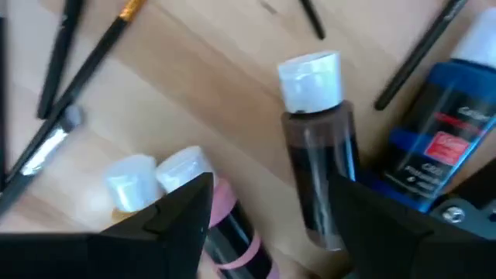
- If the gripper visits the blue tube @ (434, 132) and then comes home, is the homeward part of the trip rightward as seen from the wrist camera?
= no
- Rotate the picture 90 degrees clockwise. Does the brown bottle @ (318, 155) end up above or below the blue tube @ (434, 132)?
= above
